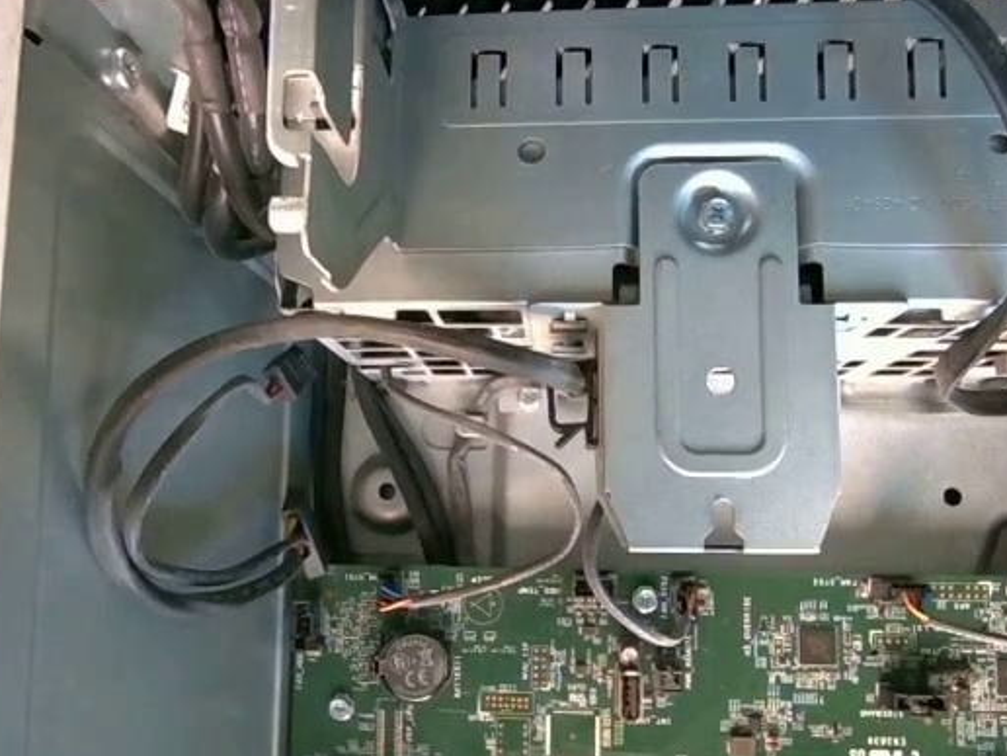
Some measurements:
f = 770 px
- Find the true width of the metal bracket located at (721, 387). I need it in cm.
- approx. 4.8 cm
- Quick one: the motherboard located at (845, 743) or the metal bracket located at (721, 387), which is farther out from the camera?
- the motherboard
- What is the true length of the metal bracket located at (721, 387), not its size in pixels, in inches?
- approx. 3.2 in
